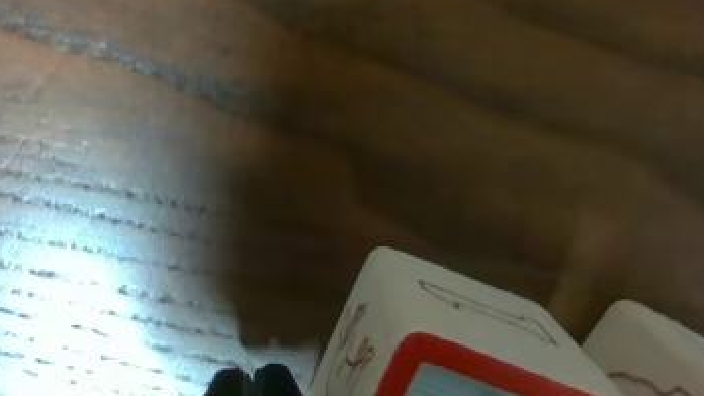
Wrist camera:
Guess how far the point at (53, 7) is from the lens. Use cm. approximately 9.1 cm
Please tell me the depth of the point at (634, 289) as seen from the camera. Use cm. approximately 11.1 cm
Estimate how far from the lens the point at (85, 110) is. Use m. approximately 0.095 m
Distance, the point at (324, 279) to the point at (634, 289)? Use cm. approximately 4.8 cm
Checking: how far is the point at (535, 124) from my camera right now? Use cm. approximately 10.3 cm
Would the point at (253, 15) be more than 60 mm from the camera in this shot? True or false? true
